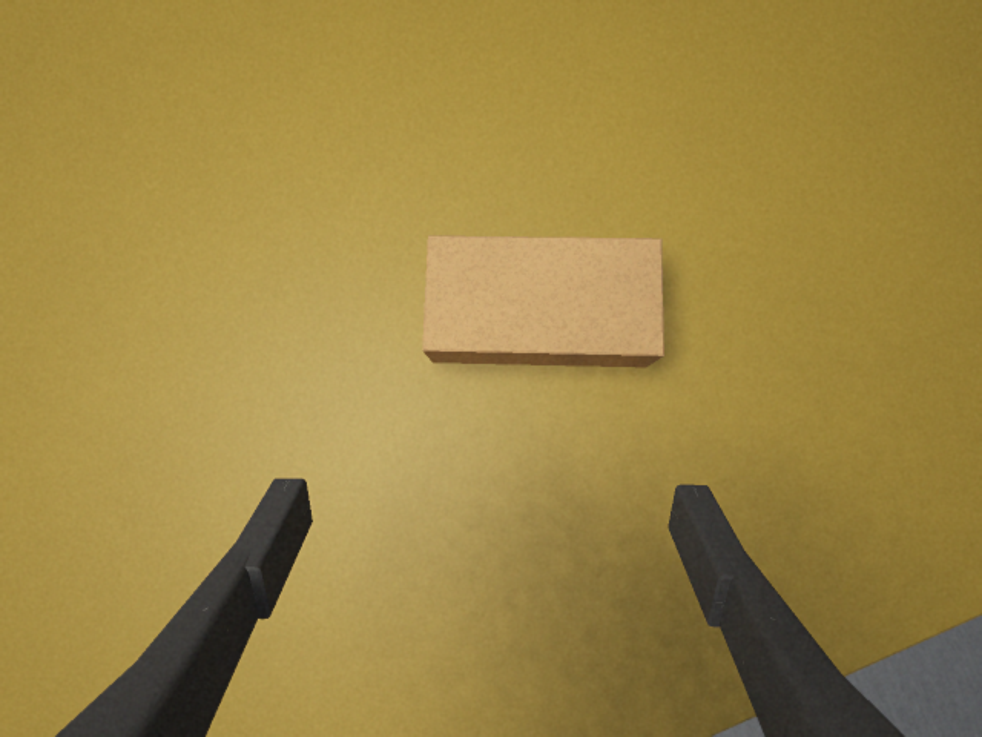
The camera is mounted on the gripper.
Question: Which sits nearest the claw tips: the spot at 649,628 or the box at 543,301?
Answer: The box.

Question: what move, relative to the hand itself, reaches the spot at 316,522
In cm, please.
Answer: Left by 8.8 cm, down by 9.4 cm, forward by 10.2 cm.

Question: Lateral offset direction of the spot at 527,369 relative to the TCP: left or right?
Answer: Right.

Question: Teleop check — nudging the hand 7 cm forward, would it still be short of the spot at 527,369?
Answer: Yes.

